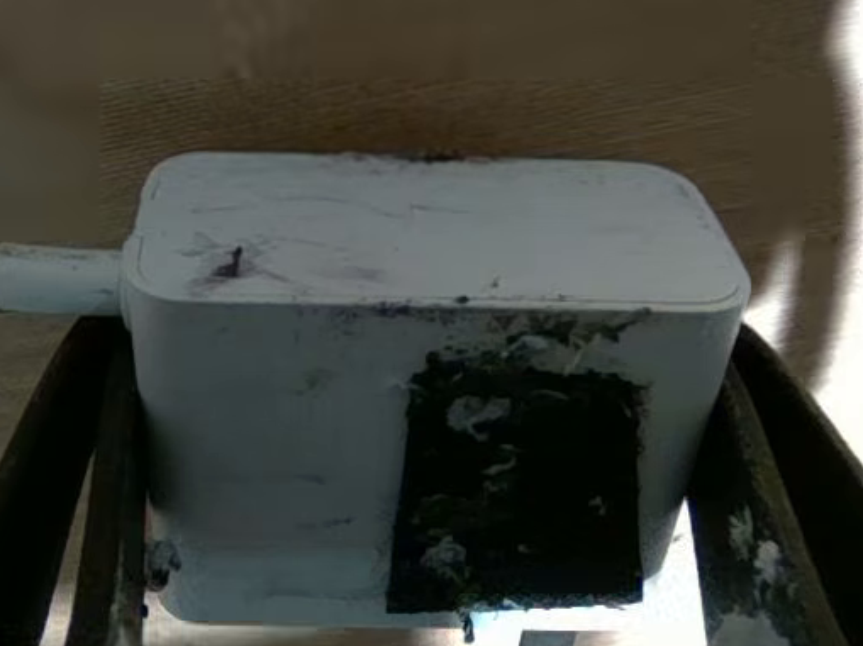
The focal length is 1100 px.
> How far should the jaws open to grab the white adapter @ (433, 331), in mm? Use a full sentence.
The span of the white adapter @ (433, 331) from edge to edge is 54 mm.
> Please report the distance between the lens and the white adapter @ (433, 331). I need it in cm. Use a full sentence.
The white adapter @ (433, 331) appears at a camera distance of 9.8 cm.
